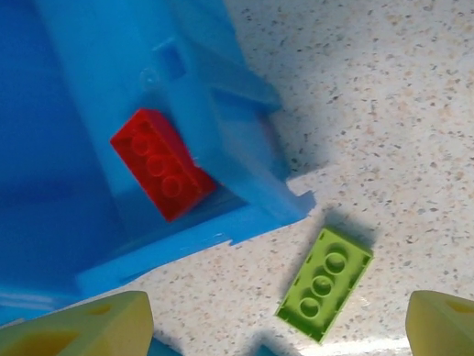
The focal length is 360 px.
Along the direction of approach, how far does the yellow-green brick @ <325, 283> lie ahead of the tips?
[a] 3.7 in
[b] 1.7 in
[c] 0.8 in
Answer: a
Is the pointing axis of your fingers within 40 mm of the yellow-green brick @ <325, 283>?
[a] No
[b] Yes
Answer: a
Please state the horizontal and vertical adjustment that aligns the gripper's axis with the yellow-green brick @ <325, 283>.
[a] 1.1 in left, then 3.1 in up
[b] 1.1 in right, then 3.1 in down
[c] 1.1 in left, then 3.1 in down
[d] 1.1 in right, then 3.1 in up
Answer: b
